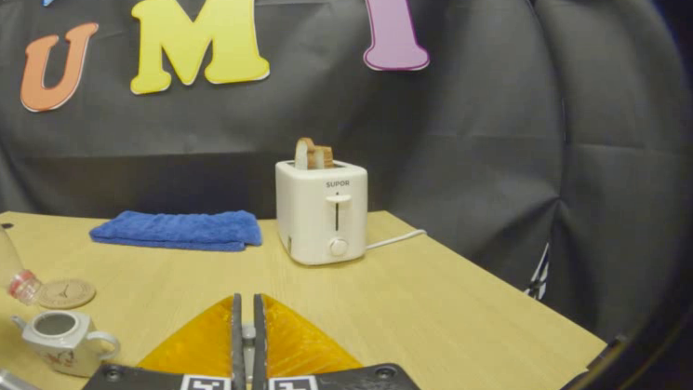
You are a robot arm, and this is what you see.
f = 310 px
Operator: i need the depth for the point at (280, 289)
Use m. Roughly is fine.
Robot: 0.39
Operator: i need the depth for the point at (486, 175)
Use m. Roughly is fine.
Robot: 0.74
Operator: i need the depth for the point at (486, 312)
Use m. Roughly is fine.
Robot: 0.32
